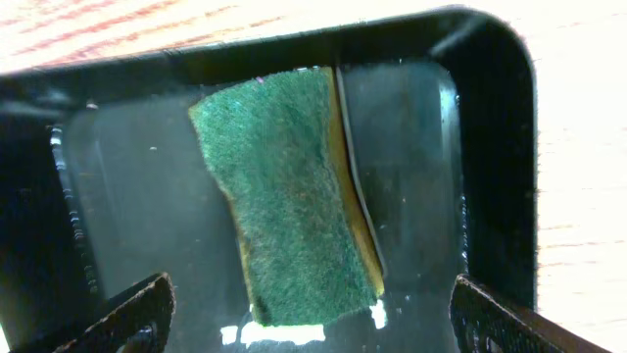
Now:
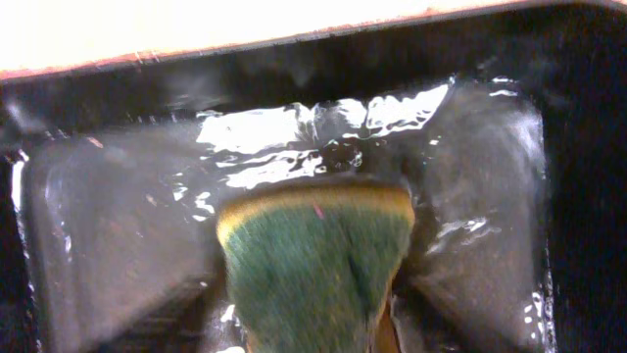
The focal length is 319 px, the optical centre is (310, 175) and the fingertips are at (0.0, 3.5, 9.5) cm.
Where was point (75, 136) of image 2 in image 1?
[100, 107]
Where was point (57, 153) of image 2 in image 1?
[87, 118]
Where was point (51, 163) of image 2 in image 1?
[83, 125]
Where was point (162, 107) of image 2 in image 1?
[159, 85]
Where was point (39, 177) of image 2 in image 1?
[75, 134]
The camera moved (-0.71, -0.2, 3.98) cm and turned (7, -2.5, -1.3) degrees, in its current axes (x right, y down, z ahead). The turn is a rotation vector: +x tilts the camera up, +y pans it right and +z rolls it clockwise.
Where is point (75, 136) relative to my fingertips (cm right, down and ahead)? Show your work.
In image 1: (100, 107)
Lens distortion: small
Corrected for the turn = (100, 107) rotated by (-7, 2.5, 1.3) degrees = (124, 144)
Disparity in x = 124 - 75 = 49 px
Pixels from centre = 124 - 310 = -186 px
Depth = (focal length × move right - pixels from centre × move ahead) / disparity = (319 × (-0.71) - (-186) × 3.98) / 49 = (-226.49 - (-740.28)) / 49 = 513.79 / 49 = 10.5 cm
Right of the camera = (x - centre x) × depth / focal length = (75 - 310) × 10.5 / 319 = -7.7 cm
Down from the camera = (y - centre y) × depth / focal length = (136 - 175) × 10.5 / 319 = -1.3 cm
From the fingertips = (right, down, depth) - fingertips = (-7.7, -1.3, 10.5) - (0.0, 3.5, 9.5) = (-7.7, -4.8, 1.0) cm
Between the fingers? no
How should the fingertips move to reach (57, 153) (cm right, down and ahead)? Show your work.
In image 1: (87, 118)
Lens distortion: small
Corrected for the turn = (87, 118) rotated by (-7, 2.5, 1.3) degrees = (111, 154)
Disparity in x = 111 - 57 = 54 px
Pixels from centre = 111 - 310 = -199 px
Depth = (focal length × move right - pixels from centre × move ahead) / disparity = (319 × (-0.71) - (-199) × 3.98) / 54 = (-226.49 - (-792.02)) / 54 = 565.53 / 54 = 10.5 cm
Right of the camera ≈ -8.5 cm
Down from the camera ≈ -0.7 cm
From the fingertips = (right, down, depth) - fingertips = (-8.5, -0.7, 10.5) - (0.0, 3.5, 9.5) = (-8.5, -4.2, 1.0) cm
Between the fingers? no
